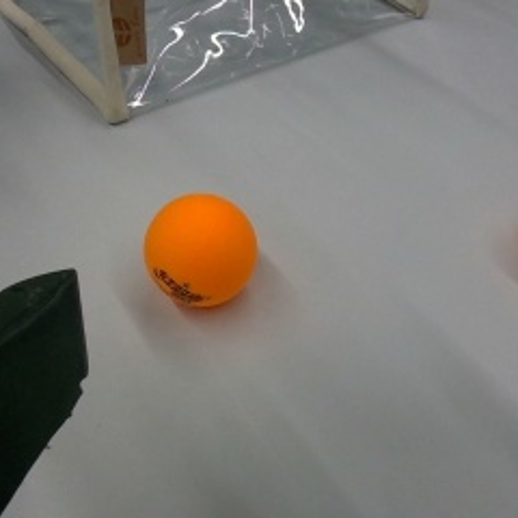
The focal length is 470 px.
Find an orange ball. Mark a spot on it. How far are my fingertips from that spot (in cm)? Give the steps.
Where the fingertips would meet: at (308, 285), depth ~ 11.2 cm
Orange ball: at (199, 236), depth ~ 15.2 cm
Ahead = object depth - fingertip depth = 15.2 - 11.2 = 4.0 cm
Right of the fingertips ~ -3.2 cm
Down from the fingertips ~ -1.4 cm
Straight-line distance = sqrt(ahead**2 + right**2 + down**2) = sqrt(4.0**2 + (-3.2)**2 + (-1.4)**2) = 5.3 cm
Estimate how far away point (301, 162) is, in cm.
23.4
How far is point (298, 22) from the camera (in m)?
0.33
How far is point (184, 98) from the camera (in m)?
0.26
